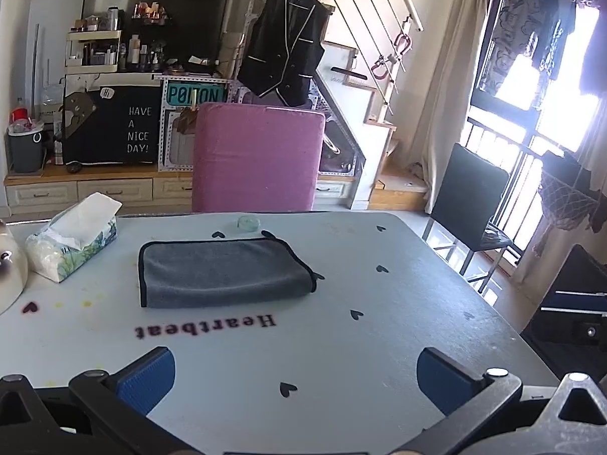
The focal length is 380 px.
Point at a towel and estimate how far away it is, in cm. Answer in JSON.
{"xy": [224, 272], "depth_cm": 65.2}
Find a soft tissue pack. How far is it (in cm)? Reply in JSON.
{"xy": [71, 244], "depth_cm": 53.1}
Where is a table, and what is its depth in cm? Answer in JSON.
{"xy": [397, 299], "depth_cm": 70.3}
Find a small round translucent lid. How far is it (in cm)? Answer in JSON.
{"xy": [249, 223], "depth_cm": 81.1}
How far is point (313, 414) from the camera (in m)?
0.458
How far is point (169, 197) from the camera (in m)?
2.239
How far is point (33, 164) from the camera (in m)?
1.818
